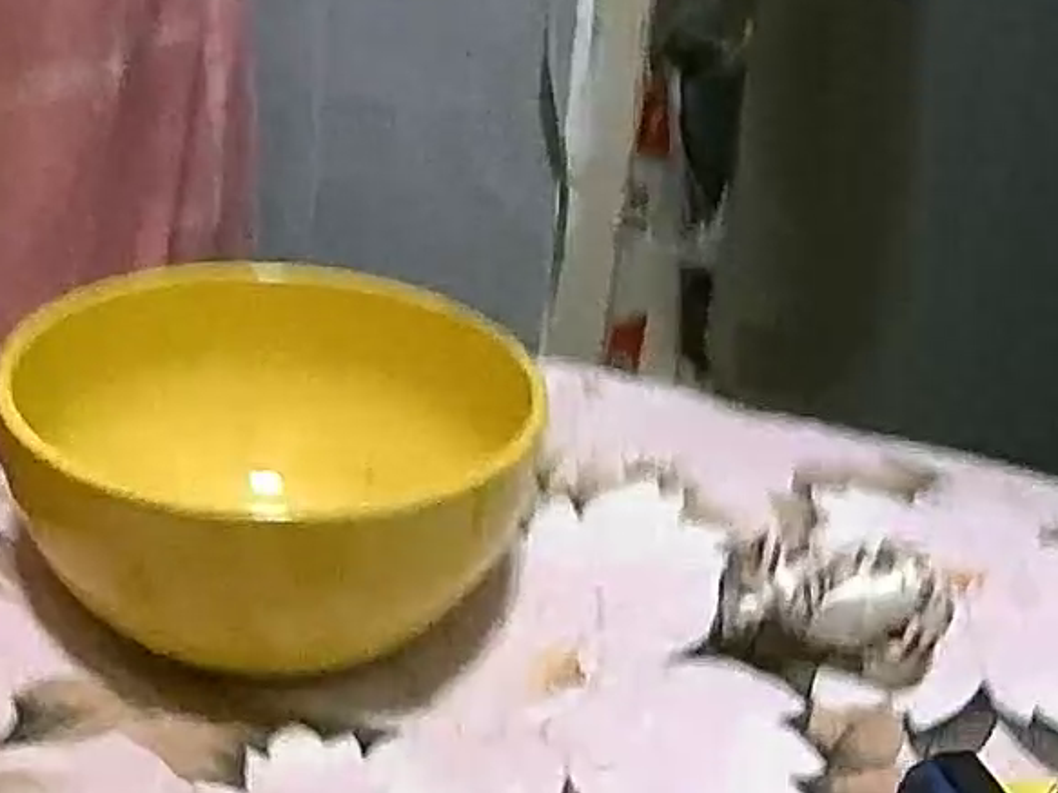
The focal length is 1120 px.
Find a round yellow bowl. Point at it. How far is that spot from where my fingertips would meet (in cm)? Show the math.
Where the fingertips would meet: pixel (412, 736), depth ≈ 13.1 cm
Round yellow bowl: pixel (273, 470), depth ≈ 33.0 cm
Forward = object depth − fingertip depth = 33.0 − 13.1 = 19.9 cm
Right of the fingertips ≈ -4.2 cm
Down from the fingertips ≈ -2.7 cm
Distance = √(forward² + right² + down²) = √(19.9² + (-4.2)² + (-2.7)²) = 20.5 cm
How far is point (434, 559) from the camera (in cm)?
24.2
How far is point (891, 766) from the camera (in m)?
0.246
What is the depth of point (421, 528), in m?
0.233
